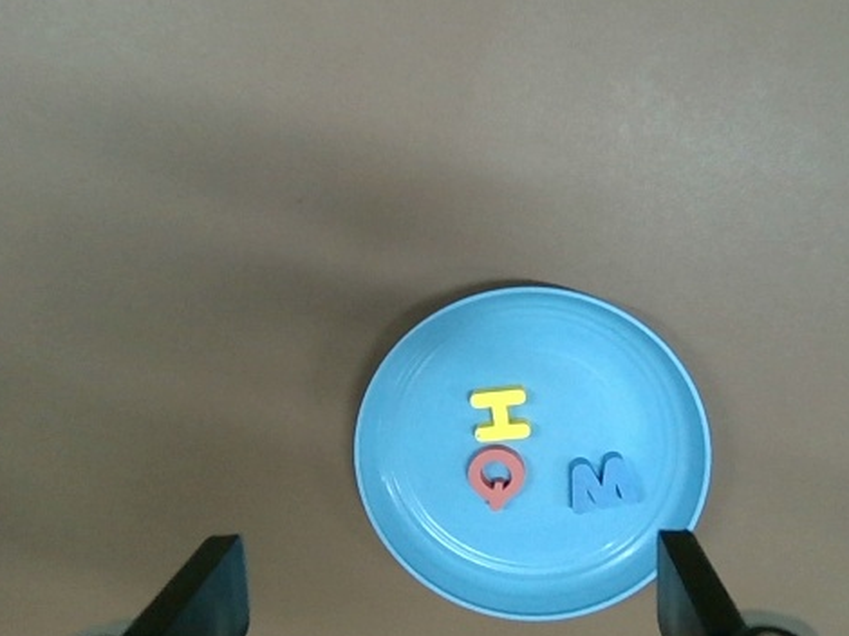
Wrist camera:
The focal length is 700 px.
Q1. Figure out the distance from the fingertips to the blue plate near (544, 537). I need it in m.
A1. 0.267 metres

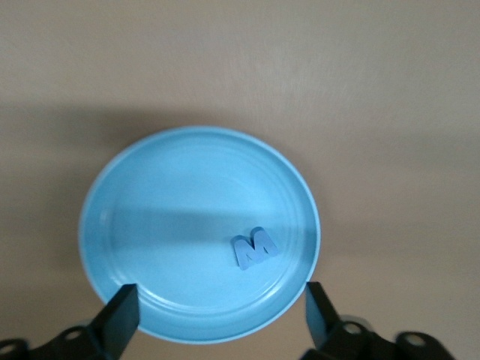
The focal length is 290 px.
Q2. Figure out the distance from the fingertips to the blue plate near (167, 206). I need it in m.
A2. 0.104 metres

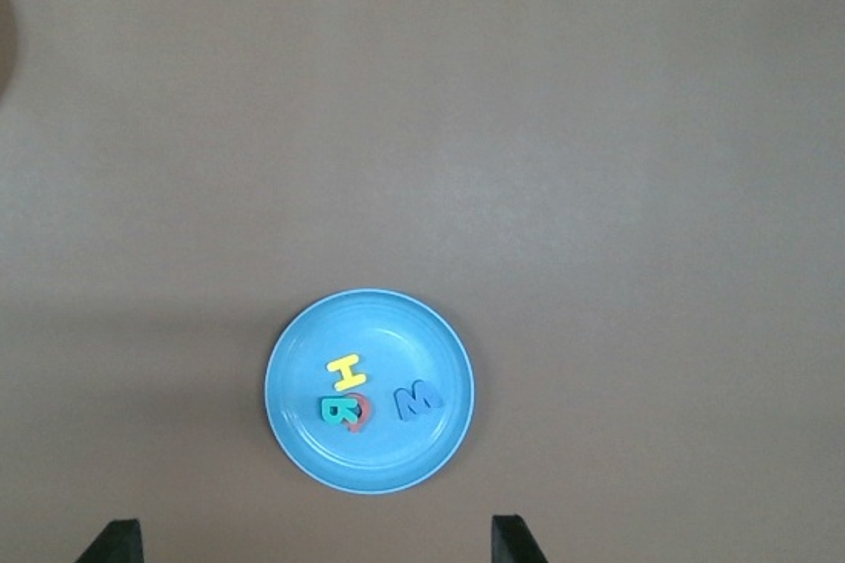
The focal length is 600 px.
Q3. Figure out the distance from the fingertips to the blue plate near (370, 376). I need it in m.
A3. 0.413 metres

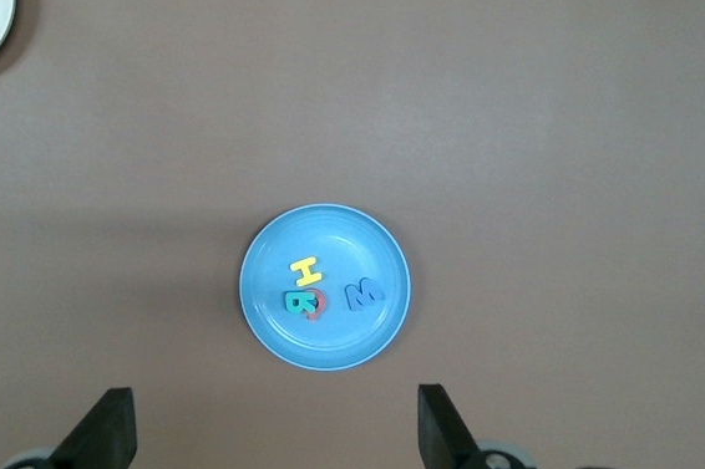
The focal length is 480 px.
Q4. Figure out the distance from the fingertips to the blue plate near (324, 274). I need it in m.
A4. 0.411 metres

